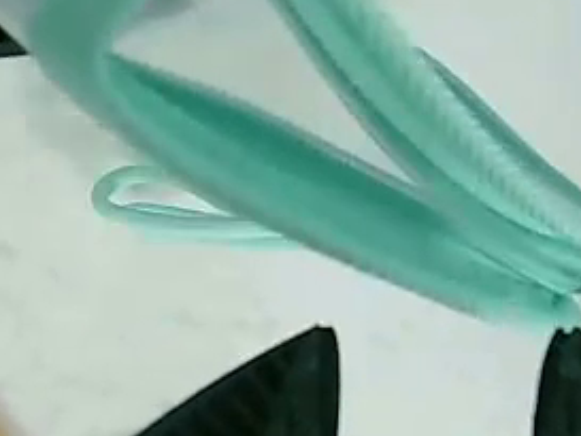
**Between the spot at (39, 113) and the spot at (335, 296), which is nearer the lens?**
spot at (39, 113)

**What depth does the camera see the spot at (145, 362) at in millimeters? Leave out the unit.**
339

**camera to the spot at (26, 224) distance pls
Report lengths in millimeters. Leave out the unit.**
309

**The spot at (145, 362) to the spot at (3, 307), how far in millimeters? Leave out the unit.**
53

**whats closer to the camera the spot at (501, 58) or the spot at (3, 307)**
spot at (3, 307)

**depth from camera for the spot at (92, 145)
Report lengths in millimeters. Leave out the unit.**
313

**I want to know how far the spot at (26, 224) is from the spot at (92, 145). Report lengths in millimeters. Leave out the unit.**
32

